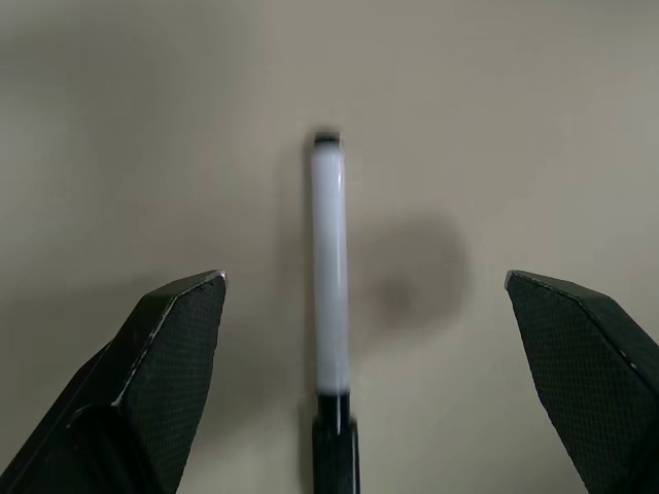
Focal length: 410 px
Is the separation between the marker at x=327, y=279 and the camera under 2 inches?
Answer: nope
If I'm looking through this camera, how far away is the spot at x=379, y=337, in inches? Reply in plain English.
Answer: That's 4.6 inches.
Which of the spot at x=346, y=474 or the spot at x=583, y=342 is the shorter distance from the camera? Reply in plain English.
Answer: The spot at x=583, y=342, I think.
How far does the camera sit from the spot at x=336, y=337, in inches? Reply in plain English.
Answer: The spot at x=336, y=337 sits about 4.5 inches away.
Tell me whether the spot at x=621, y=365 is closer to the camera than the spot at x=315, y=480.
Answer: yep
